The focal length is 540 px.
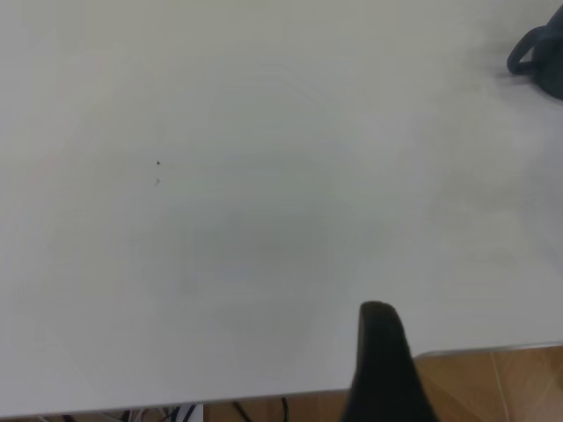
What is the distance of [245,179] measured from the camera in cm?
54.0

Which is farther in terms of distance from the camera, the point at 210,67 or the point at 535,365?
the point at 535,365

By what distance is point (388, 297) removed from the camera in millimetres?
486

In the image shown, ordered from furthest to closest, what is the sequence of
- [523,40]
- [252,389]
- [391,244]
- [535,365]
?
1. [535,365]
2. [523,40]
3. [391,244]
4. [252,389]

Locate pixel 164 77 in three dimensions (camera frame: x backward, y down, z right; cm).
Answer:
(-59.6, -15.4, -13.5)

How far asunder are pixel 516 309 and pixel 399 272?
0.346 ft

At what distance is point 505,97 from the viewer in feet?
1.902

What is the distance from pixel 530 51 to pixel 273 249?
34.7cm

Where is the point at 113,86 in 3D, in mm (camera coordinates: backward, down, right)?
(-591, -143, -190)

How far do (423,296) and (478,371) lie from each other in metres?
1.047

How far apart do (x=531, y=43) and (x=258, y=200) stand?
311 millimetres

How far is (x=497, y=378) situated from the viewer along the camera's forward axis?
4.587ft

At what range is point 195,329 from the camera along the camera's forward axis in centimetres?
47.5

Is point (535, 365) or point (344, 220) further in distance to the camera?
point (535, 365)

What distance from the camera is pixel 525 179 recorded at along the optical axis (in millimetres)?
536

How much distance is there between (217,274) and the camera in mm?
496

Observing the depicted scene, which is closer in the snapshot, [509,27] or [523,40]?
[523,40]

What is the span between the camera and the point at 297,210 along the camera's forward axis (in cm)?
52.4

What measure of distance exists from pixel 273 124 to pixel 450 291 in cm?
24.5

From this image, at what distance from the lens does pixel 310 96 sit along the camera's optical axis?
1.913 ft

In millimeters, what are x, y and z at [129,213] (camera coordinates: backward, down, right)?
(-524, -4, -153)

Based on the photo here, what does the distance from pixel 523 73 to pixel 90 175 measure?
0.464m

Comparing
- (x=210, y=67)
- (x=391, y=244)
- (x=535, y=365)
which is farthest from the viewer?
(x=535, y=365)
